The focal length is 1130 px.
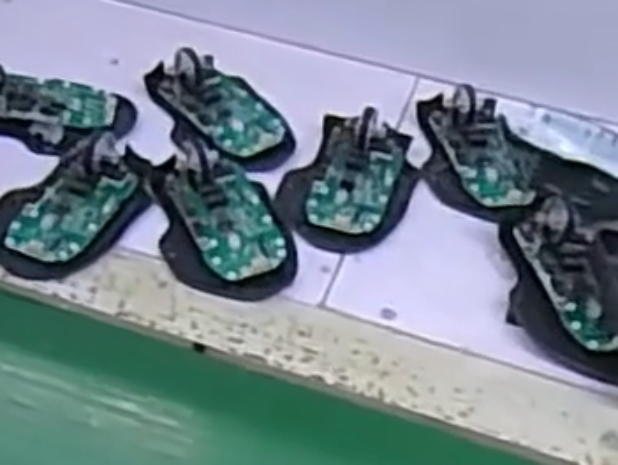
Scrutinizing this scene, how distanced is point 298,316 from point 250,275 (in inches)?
1.35

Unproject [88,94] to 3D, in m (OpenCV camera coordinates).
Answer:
(-0.143, -0.090, 0.726)

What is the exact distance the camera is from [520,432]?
22.28 inches

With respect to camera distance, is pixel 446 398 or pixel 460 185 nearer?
pixel 446 398

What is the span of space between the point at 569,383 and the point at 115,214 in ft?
0.862

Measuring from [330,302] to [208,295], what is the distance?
0.066 metres

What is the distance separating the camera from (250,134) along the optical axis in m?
0.712

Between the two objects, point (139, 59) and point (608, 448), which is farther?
point (139, 59)

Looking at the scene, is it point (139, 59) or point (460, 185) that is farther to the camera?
point (139, 59)

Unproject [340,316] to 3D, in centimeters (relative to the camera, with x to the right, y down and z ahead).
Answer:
(1.7, 4.5, 61.5)

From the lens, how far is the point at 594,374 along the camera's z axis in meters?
0.600

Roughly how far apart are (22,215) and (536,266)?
0.286 m

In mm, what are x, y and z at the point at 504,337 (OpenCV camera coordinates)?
(103, 55, 614)

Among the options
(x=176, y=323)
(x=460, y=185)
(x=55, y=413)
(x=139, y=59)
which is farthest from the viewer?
(x=139, y=59)

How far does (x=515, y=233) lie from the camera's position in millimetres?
644

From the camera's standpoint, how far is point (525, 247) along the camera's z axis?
0.640 meters

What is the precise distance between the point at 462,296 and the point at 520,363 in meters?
0.053

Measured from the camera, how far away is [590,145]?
0.718 metres

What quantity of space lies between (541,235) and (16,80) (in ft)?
1.102

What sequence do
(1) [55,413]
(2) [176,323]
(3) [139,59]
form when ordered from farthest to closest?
(3) [139,59] → (2) [176,323] → (1) [55,413]

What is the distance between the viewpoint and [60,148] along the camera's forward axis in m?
0.688

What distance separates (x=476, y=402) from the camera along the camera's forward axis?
57.9 centimetres

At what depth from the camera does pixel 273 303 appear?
24.17 inches
